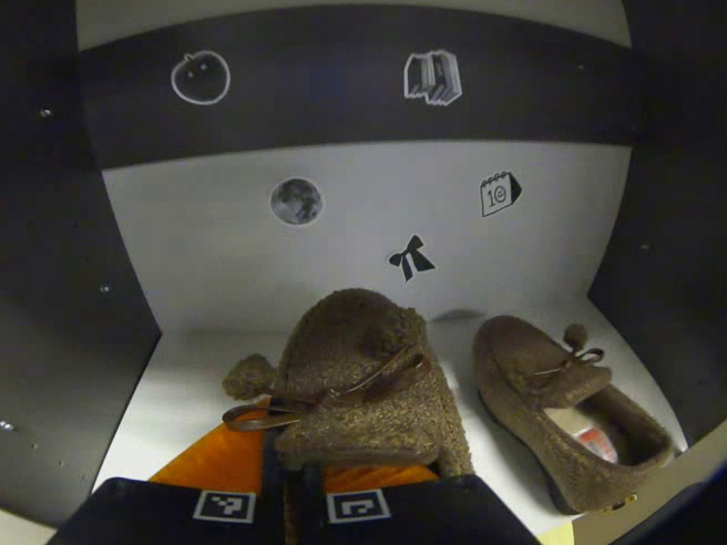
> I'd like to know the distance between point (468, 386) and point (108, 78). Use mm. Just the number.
399
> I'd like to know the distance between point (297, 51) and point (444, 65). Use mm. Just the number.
104
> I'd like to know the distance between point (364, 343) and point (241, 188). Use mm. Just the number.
167
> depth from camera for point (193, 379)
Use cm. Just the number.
27.9
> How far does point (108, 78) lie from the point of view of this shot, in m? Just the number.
0.164
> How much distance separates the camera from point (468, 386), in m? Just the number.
0.287
